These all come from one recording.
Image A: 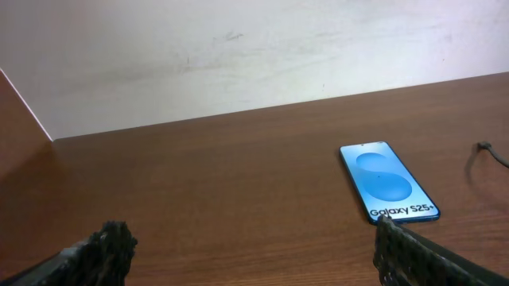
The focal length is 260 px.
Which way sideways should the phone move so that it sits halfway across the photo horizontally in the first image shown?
left
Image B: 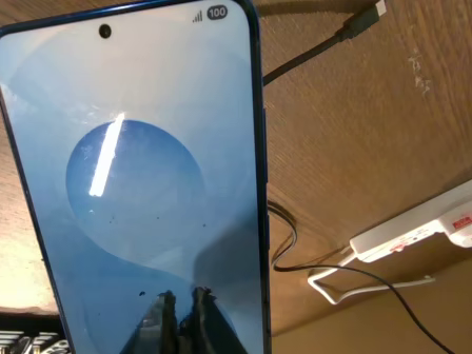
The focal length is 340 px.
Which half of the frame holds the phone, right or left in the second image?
left
